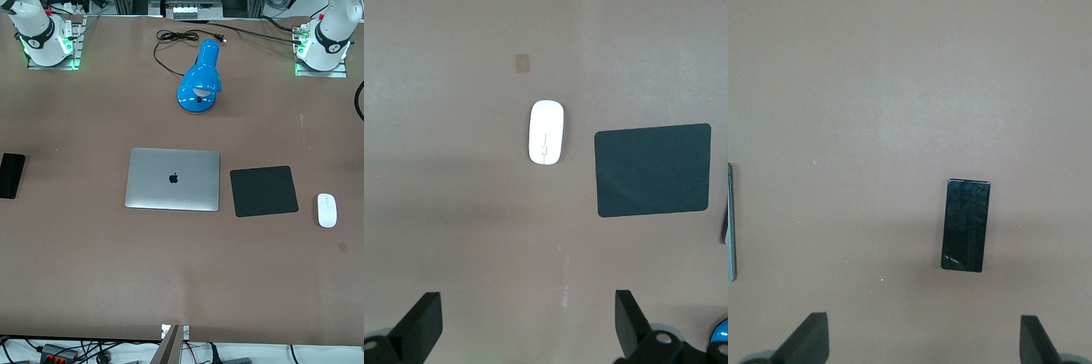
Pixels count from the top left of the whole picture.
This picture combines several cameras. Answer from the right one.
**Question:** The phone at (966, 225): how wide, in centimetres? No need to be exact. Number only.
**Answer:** 7

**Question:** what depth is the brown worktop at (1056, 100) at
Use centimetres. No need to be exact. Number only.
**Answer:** 54

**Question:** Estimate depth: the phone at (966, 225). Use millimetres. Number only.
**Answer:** 560

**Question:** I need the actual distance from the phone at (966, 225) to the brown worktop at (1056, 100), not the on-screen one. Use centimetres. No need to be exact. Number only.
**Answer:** 25

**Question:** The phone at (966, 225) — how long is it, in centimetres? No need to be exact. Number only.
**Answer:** 16

